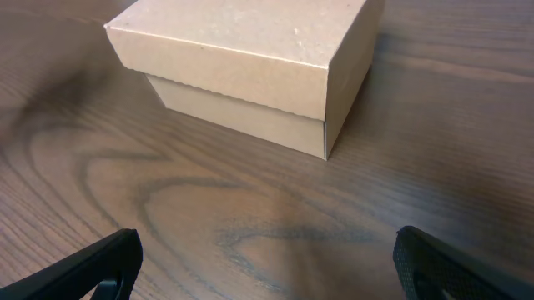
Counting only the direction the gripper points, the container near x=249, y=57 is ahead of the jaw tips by 4.1in.
